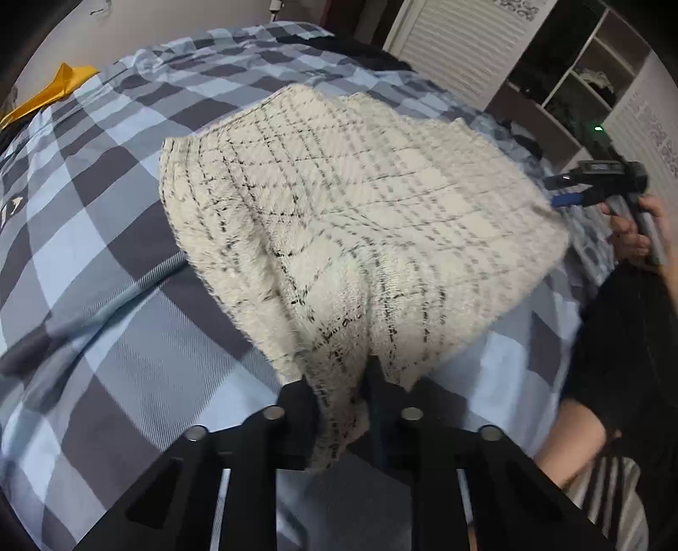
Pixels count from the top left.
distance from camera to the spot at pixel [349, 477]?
5.0 inches
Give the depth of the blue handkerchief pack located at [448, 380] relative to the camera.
I don't see any blue handkerchief pack in this image.
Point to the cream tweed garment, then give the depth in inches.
[360, 203], 7.5 inches
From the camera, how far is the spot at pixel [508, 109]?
49.2 inches
